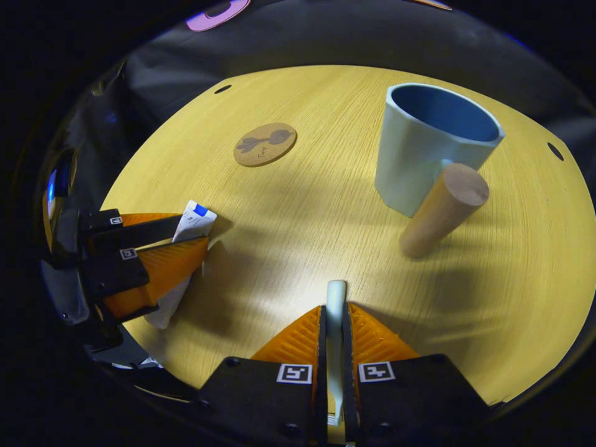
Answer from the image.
Given the spot at (261, 213) and the spot at (223, 118), return the one farther from the camera. Answer in JSON. Answer: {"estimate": "spot at (223, 118)"}
Quick check: how far is the spot at (282, 288) from the spot at (261, 213)? [inches] Answer in JSON. Answer: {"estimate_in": 3.3}
Of the spot at (424, 167) and the spot at (466, 167), which is a longer way from the camera? Answer in JSON. Answer: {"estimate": "spot at (424, 167)"}
Tell me the distance between the camera and the spot at (268, 124). [inches] Answer in JSON. Answer: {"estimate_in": 9.9}
